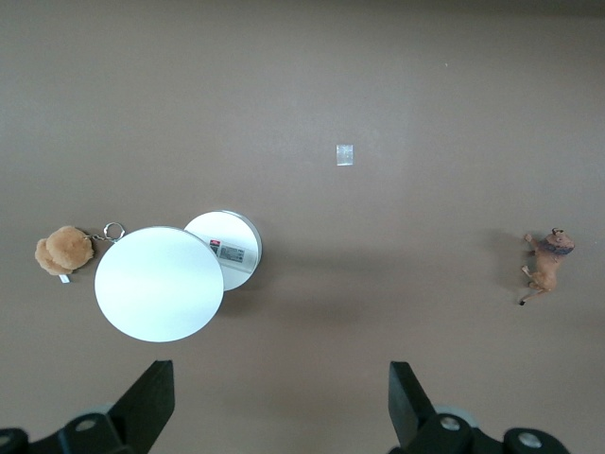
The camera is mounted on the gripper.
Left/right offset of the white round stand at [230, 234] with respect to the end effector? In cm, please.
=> left 9.9
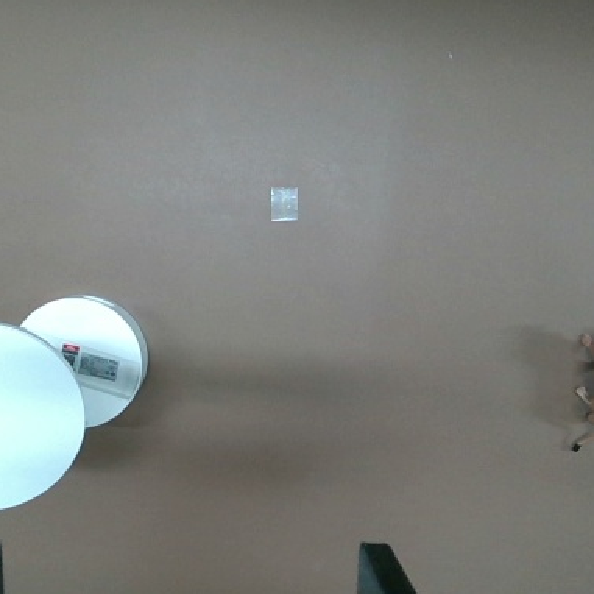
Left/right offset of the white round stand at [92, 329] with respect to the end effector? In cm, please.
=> left 10.2
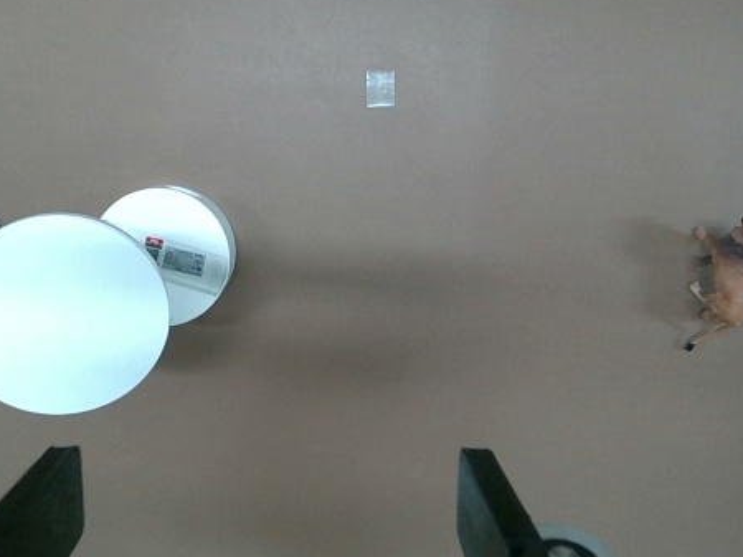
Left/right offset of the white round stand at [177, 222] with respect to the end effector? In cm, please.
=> left 10.2
